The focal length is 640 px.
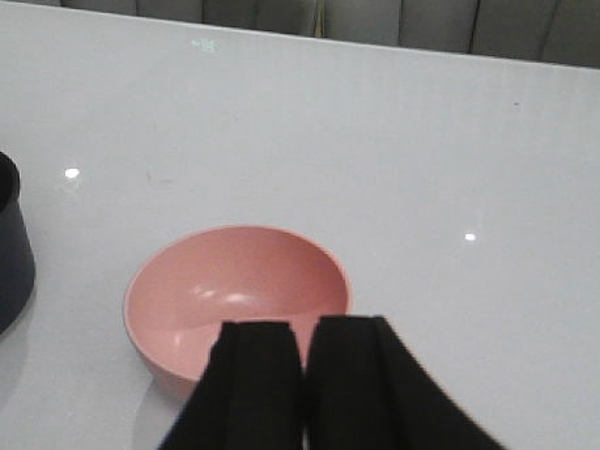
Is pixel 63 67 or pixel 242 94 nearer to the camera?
pixel 242 94

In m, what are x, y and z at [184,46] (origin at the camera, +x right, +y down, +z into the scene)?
(-0.155, -0.240, 0.854)

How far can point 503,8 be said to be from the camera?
1.049m

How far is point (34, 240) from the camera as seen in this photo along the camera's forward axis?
1.690 feet

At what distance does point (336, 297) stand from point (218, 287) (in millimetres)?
81

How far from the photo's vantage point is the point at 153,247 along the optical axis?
1.675ft

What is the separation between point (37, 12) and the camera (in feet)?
3.125

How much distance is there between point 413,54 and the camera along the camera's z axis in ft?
2.765

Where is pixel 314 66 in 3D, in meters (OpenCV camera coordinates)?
(0.018, -0.202, 0.810)

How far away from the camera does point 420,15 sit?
42.67 inches

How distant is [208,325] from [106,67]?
497 millimetres

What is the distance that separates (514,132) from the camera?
673mm

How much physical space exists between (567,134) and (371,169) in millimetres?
222

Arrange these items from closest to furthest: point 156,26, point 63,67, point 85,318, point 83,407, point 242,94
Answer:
point 83,407 → point 85,318 → point 242,94 → point 63,67 → point 156,26

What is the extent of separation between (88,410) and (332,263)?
0.557ft

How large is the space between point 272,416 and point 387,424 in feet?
0.050

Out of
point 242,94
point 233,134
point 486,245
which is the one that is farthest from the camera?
point 242,94

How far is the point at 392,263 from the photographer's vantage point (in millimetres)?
500

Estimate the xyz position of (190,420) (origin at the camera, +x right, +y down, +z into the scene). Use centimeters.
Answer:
(-1.4, 2.5, 8.3)

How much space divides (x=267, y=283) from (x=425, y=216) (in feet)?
0.595

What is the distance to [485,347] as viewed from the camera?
434 millimetres

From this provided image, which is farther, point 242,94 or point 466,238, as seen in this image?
point 242,94

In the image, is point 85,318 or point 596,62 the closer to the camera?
point 85,318
